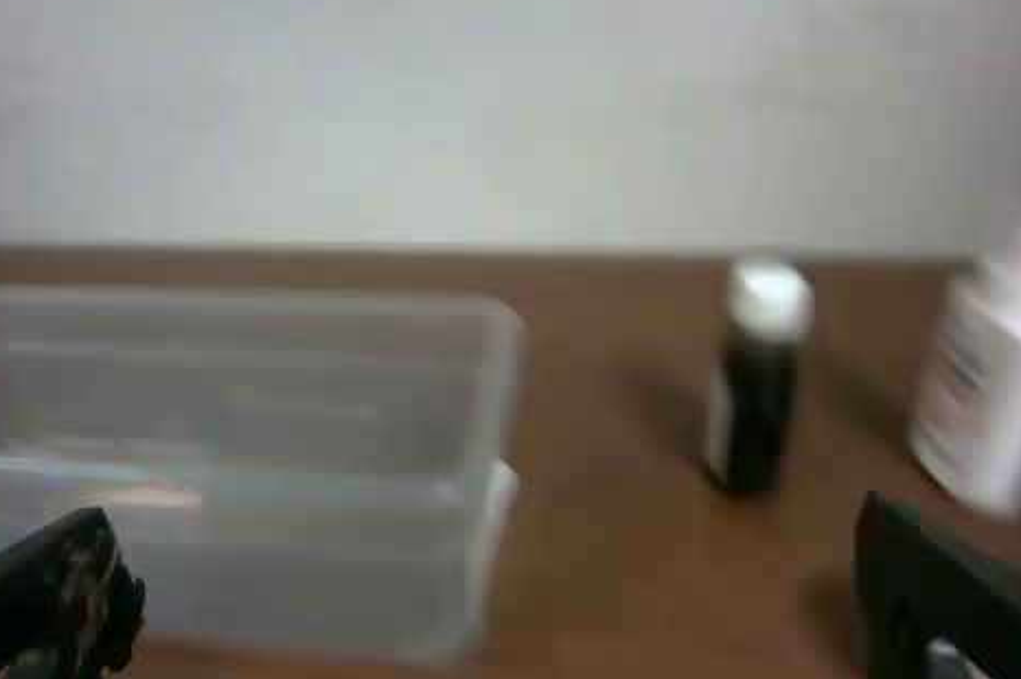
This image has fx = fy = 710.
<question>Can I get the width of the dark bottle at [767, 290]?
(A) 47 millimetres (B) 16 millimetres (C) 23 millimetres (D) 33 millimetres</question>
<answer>D</answer>
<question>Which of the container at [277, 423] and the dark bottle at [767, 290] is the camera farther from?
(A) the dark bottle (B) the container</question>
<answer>B</answer>
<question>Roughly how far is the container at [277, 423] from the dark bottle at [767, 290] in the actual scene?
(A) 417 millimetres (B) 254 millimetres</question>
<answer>B</answer>
